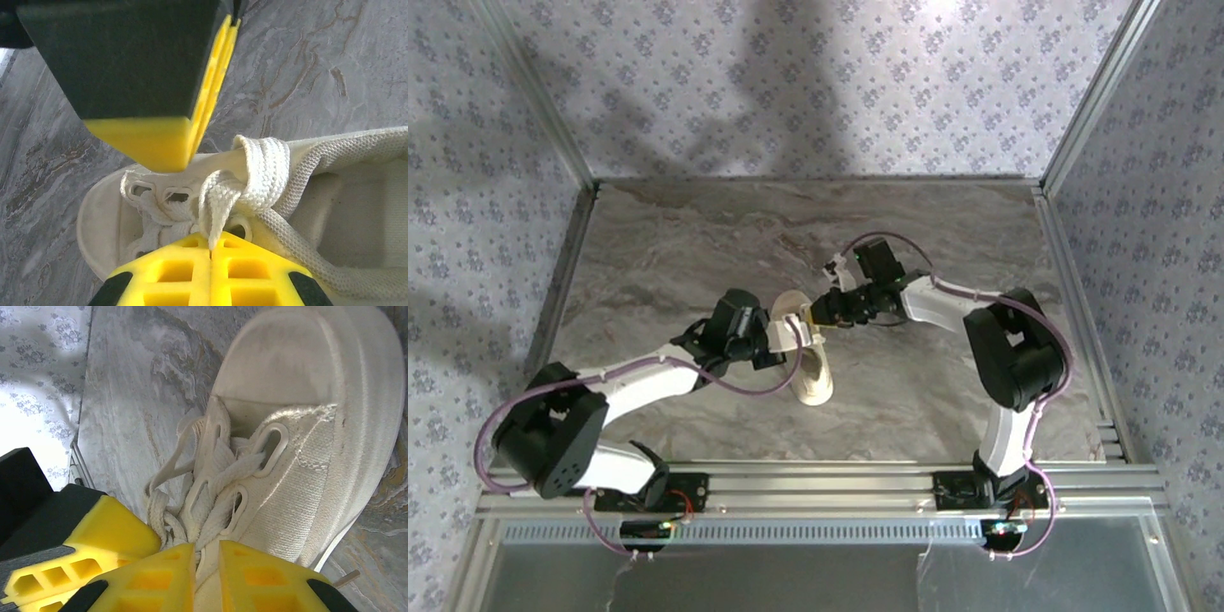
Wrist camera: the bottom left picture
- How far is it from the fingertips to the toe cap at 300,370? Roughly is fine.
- 3in
